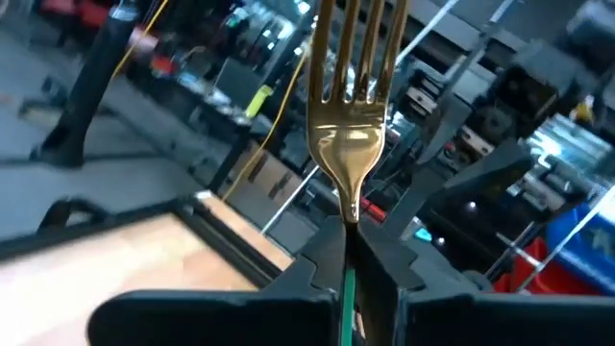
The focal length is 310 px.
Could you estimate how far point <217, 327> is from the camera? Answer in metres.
The depth is 0.04 metres.
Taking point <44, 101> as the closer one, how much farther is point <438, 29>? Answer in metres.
About 0.75 metres.
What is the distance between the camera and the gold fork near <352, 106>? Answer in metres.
0.10 metres or so.
